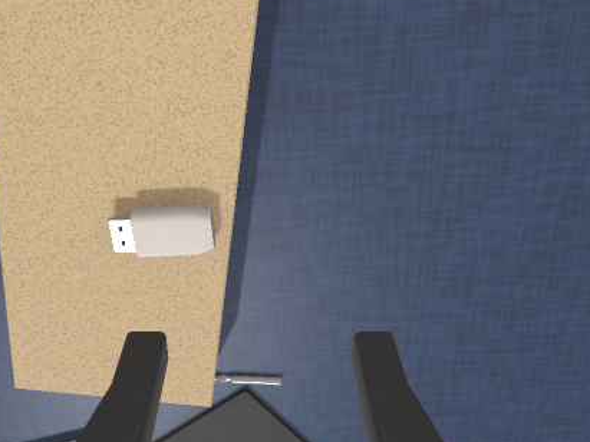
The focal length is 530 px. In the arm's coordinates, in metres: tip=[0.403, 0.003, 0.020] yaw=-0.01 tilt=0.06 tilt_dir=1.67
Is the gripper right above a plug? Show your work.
Plug: pixel (164, 231)
Spot straight below the gripper: (261, 167)
Offset right in the image ~ -0.036 m
Offset up in the image ~ -0.009 m
Image right, in the arm's axes = (cos(yaw), sin(yaw)) = (cos(-0.01), sin(-0.01)) = (1.000, -0.010)
Image up, in the arm's axes = (-sin(yaw), cos(yaw)) = (0.010, 1.000)
Move = offset right * image right + offset up * image up = -0.036 * (1.000, -0.010) + (-0.009) * (0.010, 1.000) = (-0.036, -0.009) m
Target = tip + move = (0.403, 0.003) + (-0.036, -0.009) = (0.367, -0.006) m
Length of the move = sqrt((-0.036)**2 + (-0.009)**2) = 0.037 m
Lined up (within 0.02 m)? 0.037 >= 0.02, so no
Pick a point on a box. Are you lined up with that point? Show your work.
Box: pixel (112, 135)
Spot straight below the gripper: (261, 167)
Offset right in the image ~ -0.053 m
Offset up in the image ~ 0.025 m
Image right, in the arm's axes = (cos(yaw), sin(yaw)) = (cos(-0.01), sin(-0.01)) = (1.000, -0.010)
Image up, in the arm's axes = (-sin(yaw), cos(yaw)) = (0.010, 1.000)
Move = offset right * image right + offset up * image up = -0.053 * (1.000, -0.010) + 0.025 * (0.010, 1.000) = (-0.053, 0.026) m
Target = tip + move = (0.403, 0.003) + (-0.053, 0.026) = (0.350, 0.029) m
Length of the move = sqrt((-0.053)**2 + 0.026**2) = 0.059 m
Lined up (within 0.02 m)? 0.059 >= 0.02, so no
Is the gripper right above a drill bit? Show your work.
Drill bit: pixel (249, 379)
Spot straight below the gripper: (261, 167)
Offset right in the image ~ -0.006 m
Offset up in the image ~ -0.121 m
Image right, in the arm's axes = (cos(yaw), sin(yaw)) = (cos(-0.01), sin(-0.01)) = (1.000, -0.010)
Image up, in the arm's axes = (-sin(yaw), cos(yaw)) = (0.010, 1.000)
Move = offset right * image right + offset up * image up = -0.006 * (1.000, -0.010) + (-0.121) * (0.010, 1.000) = (-0.007, -0.121) m
Target = tip + move = (0.403, 0.003) + (-0.007, -0.121) = (0.396, -0.118) m
Length of the move = sqrt((-0.007)**2 + (-0.121)**2) = 0.121 m
Lined up (within 0.02 m)? 0.121 >= 0.02, so no
